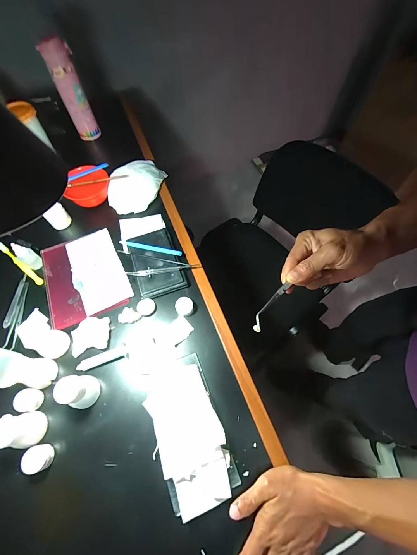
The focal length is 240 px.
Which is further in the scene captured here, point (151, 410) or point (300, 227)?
point (300, 227)

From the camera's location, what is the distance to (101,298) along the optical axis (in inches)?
19.14

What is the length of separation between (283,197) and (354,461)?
1.052 metres

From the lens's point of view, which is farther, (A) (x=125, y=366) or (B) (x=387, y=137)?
(B) (x=387, y=137)

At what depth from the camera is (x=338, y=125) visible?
1.512 m

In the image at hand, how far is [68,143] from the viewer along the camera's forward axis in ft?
2.624

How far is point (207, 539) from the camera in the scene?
1.086 ft

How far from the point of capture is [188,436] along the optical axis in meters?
0.382

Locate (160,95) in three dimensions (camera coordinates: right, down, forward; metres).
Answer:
(-0.261, -0.998, 1.336)

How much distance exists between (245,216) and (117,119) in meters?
0.917

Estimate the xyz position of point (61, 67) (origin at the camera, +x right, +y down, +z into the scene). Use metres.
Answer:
(-0.353, -0.504, 0.587)

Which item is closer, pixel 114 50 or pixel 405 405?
pixel 405 405

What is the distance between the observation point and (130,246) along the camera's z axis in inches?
20.91

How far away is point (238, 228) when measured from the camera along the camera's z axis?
1.096 meters

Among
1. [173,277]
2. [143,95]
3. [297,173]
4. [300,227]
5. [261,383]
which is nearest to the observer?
[173,277]

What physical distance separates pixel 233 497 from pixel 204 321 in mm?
266

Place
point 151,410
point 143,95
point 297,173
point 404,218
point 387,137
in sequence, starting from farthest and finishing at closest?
point 387,137 > point 143,95 > point 297,173 > point 151,410 > point 404,218

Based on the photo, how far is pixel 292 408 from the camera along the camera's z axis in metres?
1.092

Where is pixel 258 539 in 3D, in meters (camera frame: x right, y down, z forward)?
(0.064, 0.334, 0.311)

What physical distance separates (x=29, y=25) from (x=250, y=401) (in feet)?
5.400

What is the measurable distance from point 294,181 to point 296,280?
0.681 metres

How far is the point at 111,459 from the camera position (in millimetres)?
376

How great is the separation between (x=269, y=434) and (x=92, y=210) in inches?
23.63
